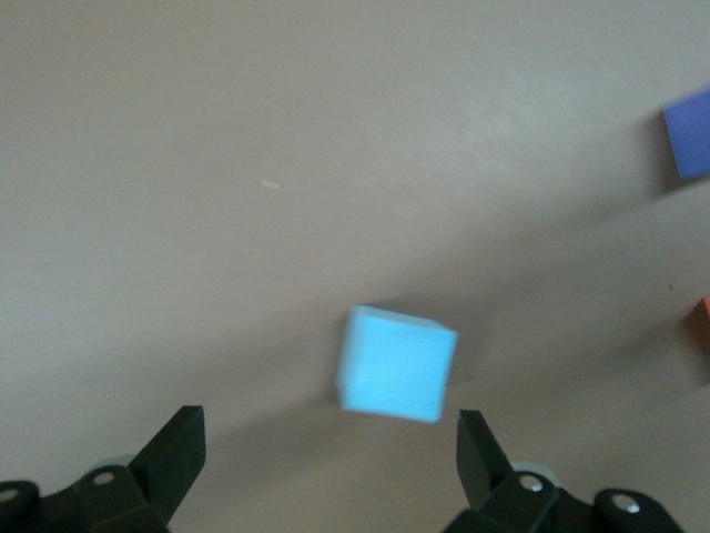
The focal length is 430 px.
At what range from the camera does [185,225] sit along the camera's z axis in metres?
0.299

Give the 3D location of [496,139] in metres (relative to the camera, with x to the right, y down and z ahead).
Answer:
(0.104, -0.099, 0.322)

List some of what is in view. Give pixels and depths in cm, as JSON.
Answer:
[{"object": "block", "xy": [398, 362], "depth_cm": 27.1}]

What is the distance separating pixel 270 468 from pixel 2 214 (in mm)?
252

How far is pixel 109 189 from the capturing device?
0.292m

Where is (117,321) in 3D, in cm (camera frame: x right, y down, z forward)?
(-16.7, 3.5, 29.5)

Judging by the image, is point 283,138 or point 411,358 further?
point 283,138

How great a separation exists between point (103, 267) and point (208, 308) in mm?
76

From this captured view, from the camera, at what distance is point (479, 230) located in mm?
323

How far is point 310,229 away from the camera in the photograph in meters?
0.310

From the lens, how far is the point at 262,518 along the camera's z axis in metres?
0.310

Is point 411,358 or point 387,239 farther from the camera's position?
point 387,239

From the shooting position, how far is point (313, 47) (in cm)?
30.4

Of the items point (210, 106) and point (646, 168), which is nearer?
point (210, 106)

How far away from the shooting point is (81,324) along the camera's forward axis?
0.293 metres

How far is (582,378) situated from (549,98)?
0.713ft

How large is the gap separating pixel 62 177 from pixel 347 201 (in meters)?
0.195

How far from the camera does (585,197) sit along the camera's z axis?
0.330 m
